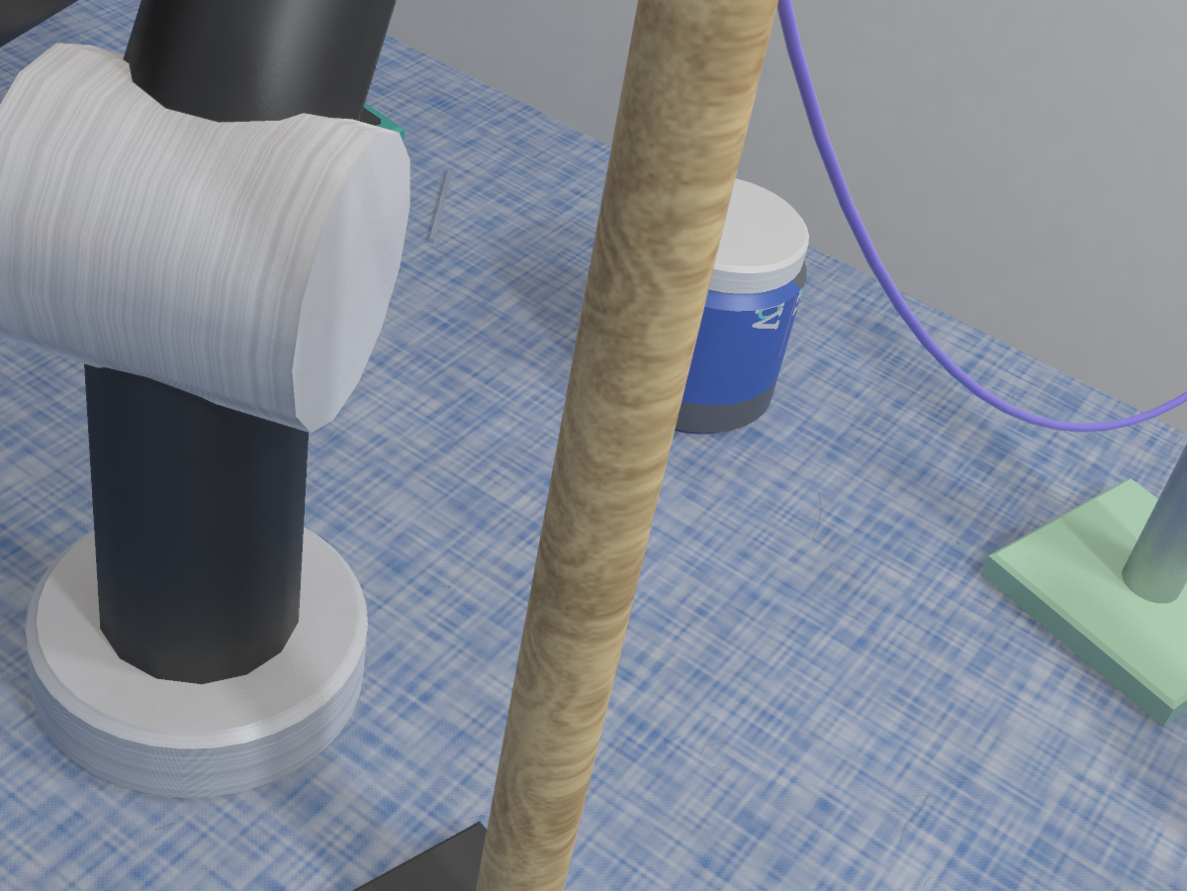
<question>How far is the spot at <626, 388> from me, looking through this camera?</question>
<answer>Close to 35.6 centimeters.</answer>
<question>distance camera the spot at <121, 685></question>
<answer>It's 57.5 centimeters away.</answer>
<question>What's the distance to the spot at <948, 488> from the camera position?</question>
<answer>77.8 centimeters from the camera.</answer>
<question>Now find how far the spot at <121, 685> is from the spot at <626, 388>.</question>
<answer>Looks like 29.3 centimeters.</answer>
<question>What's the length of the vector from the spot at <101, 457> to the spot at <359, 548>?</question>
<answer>About 17.6 centimeters apart.</answer>
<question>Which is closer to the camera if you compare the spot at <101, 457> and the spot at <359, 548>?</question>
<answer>Closer: the spot at <101, 457></answer>
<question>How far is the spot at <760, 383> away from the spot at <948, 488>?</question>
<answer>It comes to 10.2 centimeters.</answer>
